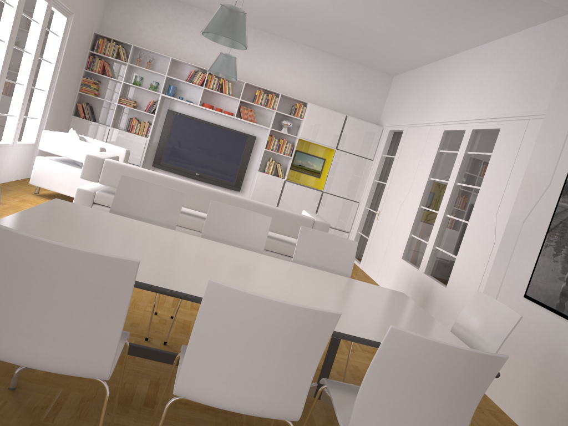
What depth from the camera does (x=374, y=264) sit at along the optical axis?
772 cm

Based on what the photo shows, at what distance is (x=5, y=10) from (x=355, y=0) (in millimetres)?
3992

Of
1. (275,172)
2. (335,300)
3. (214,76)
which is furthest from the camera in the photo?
(275,172)

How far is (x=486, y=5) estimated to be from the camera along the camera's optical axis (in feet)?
16.7

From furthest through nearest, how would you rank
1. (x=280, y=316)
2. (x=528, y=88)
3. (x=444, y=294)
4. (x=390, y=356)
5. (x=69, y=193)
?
(x=69, y=193)
(x=444, y=294)
(x=528, y=88)
(x=390, y=356)
(x=280, y=316)

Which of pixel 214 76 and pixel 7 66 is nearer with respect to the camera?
pixel 7 66

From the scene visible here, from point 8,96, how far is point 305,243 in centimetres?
446

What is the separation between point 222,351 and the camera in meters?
1.72

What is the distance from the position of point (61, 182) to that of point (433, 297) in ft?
15.6

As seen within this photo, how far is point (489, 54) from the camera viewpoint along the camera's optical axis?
6.02 m

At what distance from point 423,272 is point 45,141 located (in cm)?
500

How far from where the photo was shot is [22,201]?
5.79 m

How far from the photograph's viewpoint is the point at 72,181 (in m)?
6.20

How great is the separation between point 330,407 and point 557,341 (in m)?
1.76

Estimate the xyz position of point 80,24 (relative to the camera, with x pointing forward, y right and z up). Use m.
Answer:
(7.59, -3.14, 2.76)

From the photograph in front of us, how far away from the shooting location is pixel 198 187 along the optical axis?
5.08 meters

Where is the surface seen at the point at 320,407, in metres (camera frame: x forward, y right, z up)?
(2.99, 0.22, -1.25)

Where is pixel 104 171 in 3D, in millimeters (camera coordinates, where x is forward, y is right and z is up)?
(4935, -1800, 311)

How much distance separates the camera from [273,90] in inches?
362

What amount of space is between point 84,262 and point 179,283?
66 centimetres

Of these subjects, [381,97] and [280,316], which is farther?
[381,97]

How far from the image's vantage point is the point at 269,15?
26.0 ft

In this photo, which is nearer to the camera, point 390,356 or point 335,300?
point 390,356
